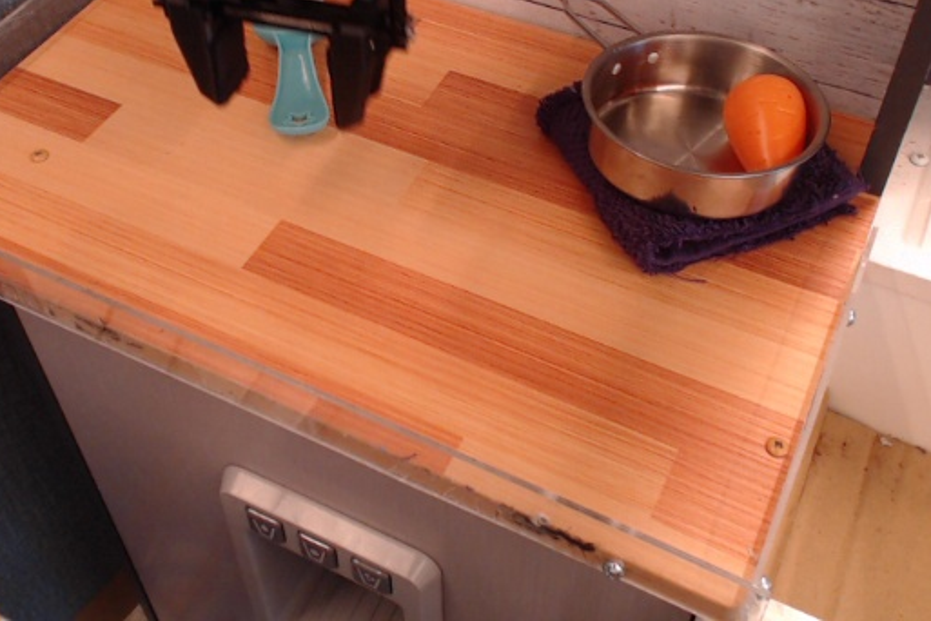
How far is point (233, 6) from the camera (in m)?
0.403
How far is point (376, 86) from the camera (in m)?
0.428
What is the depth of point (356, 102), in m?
0.406
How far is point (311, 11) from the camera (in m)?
0.394
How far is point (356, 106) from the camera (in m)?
0.408
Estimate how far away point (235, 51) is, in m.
0.436
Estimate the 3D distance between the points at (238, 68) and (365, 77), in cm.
7.1
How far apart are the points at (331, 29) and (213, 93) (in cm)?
6.7
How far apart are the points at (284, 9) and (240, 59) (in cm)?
5.2
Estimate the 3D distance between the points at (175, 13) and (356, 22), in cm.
7.0
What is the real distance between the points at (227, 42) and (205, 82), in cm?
1.8
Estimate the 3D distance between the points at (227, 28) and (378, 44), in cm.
6.8
